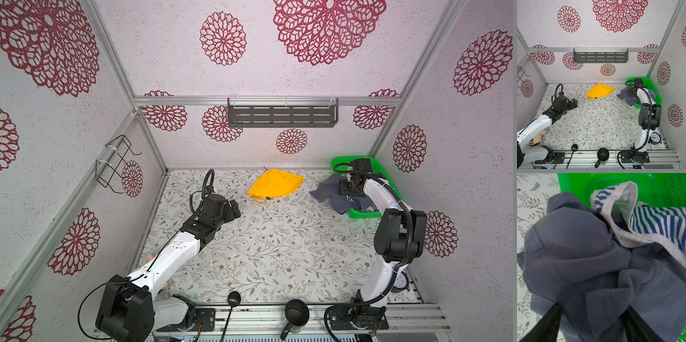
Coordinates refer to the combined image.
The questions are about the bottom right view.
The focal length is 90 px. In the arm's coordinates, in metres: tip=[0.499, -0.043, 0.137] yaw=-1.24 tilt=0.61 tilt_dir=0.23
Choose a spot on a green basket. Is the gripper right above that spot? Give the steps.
Green basket: pixel (677, 187)
Going straight down, the gripper lands at: (588, 288)
Gap right in the image ~ 0.187 m
Gap up in the image ~ 0.204 m
Image right, in the arm's axes = (cos(yaw), sin(yaw)) = (cos(-1.24), sin(-1.24)) = (0.325, -0.946)
Image up, in the arm's axes = (-sin(yaw), cos(yaw)) = (0.946, 0.325)
Move = gap right * image right + gap up * image up = 0.187 * (0.325, -0.946) + 0.204 * (0.946, 0.325) = (0.254, -0.111) m
Goal = tip + move = (0.499, -0.043) + (0.254, -0.111) = (0.753, -0.154) m
Distance to move = sqrt(0.254**2 + (-0.111)**2) = 0.277 m
Lined up (within 0.02 m)? 0.277 >= 0.02, so no
